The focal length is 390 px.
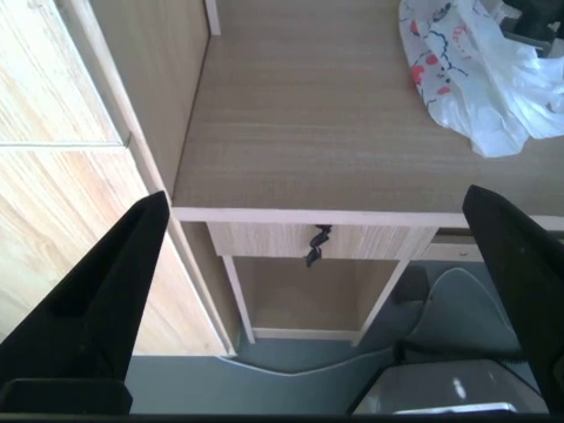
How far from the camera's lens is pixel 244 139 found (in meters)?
0.479

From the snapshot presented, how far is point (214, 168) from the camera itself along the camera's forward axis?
0.453m

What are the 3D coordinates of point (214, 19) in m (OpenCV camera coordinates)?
(-0.100, -0.285, 0.577)

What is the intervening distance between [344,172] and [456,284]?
0.826 metres

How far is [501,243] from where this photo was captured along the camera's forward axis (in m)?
0.109

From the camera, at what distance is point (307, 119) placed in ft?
1.643

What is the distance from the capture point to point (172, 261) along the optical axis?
503mm

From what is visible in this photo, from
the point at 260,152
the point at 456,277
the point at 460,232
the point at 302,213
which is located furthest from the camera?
the point at 456,277

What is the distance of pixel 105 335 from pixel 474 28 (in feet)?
1.579

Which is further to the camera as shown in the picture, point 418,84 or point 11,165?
point 418,84

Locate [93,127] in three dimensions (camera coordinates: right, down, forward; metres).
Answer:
(-0.147, -0.065, 0.302)

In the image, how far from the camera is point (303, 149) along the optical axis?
18.57 inches

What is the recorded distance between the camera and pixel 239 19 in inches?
24.73

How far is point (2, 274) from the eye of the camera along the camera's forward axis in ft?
1.775

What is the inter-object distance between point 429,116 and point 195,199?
1.039 feet

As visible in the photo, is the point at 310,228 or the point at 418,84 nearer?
the point at 310,228

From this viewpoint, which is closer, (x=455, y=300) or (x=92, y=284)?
(x=92, y=284)

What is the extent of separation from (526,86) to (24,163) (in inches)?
18.66

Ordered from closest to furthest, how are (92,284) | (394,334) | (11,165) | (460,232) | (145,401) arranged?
(92,284) → (11,165) → (460,232) → (145,401) → (394,334)

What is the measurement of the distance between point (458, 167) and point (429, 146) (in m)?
0.043

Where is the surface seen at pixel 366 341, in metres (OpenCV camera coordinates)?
(0.224, 0.346, 1.026)

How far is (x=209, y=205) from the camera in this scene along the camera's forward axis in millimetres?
424

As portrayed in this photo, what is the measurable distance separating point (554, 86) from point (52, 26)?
41.8cm
